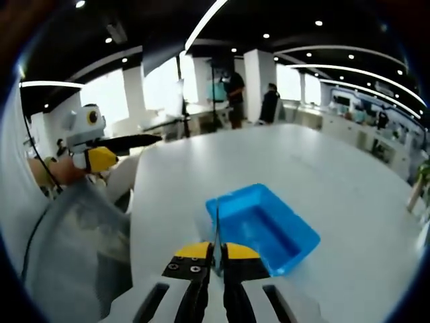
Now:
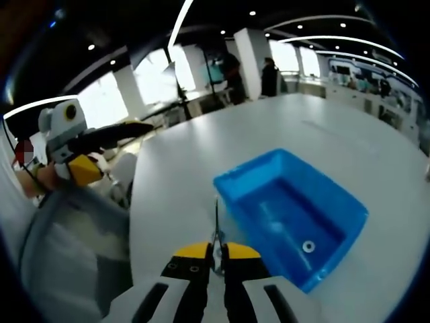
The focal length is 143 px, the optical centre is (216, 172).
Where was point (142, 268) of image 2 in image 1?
[139, 264]
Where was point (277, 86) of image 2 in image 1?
[276, 113]
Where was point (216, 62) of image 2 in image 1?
[222, 79]
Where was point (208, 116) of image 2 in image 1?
[206, 137]
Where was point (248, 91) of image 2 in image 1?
[248, 113]
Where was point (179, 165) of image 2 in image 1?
[176, 182]
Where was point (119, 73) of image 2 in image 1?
[128, 72]
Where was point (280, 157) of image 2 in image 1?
[259, 190]
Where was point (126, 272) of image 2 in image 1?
[122, 266]
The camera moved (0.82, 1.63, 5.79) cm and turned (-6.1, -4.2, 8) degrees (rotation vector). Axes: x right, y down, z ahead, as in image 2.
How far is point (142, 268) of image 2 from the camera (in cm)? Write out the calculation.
Same point in image 1: (139, 264)
Lens distortion: too large to triangulate
Estimated depth ≈ 14.9 cm
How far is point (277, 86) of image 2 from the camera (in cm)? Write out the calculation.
Same point in image 1: (276, 113)
Lens distortion: too large to triangulate
Estimated depth ≈ 123.6 cm
